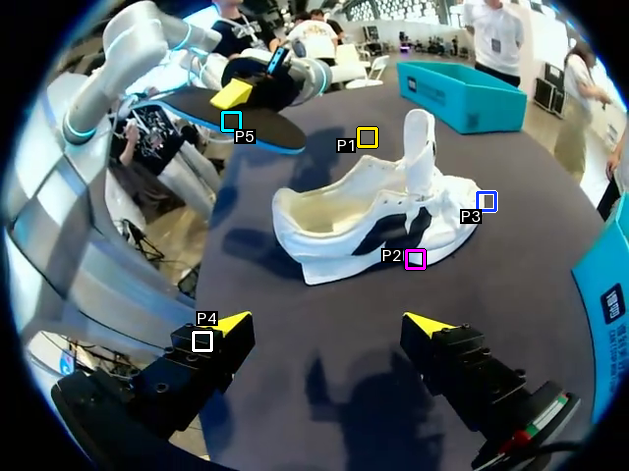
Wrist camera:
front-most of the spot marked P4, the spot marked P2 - The spot marked P4
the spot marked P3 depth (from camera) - 10.9 inches
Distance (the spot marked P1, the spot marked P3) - 12.2 inches
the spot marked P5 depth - 5.4 inches
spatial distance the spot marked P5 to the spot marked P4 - 6.3 inches
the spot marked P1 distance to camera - 17.8 inches
